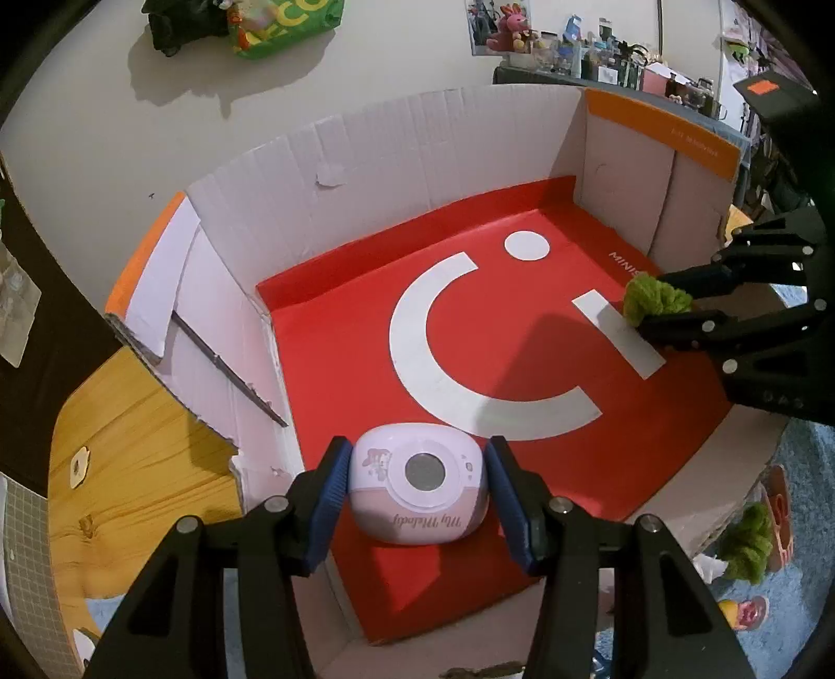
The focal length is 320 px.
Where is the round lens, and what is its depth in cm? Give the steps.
Pixel: (418, 483)
Endpoints: (404, 472), (445, 472)
Span in the image = 445 − 404 = 41 px
Physical span ≈ 1.4 cm
Distance from the camera = focal length × physical span / span in the image = 320 × 1.4 / 41 = 10.9 cm
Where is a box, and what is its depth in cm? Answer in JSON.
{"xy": [470, 136], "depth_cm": 16.4}
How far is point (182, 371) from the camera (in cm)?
8.4
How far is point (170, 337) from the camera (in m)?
0.082
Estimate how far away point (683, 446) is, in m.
0.110
